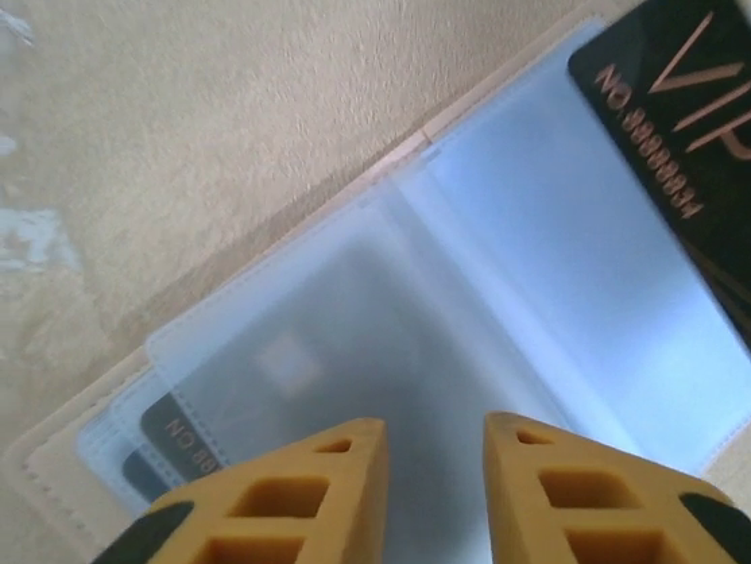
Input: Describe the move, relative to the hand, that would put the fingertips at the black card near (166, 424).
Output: 4.8 cm left, then 0.1 cm up, then 0.1 cm forward
